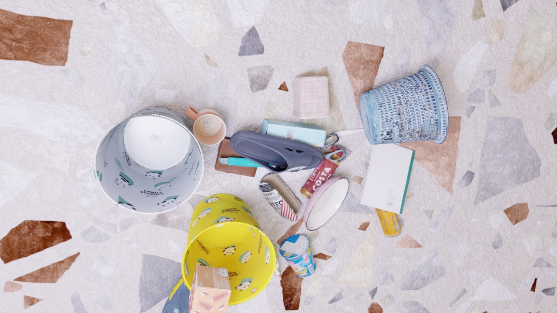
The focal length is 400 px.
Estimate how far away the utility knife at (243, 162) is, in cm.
112.7
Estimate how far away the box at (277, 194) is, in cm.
119.7
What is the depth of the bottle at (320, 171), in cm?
119.7
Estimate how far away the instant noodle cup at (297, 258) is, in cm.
125.0
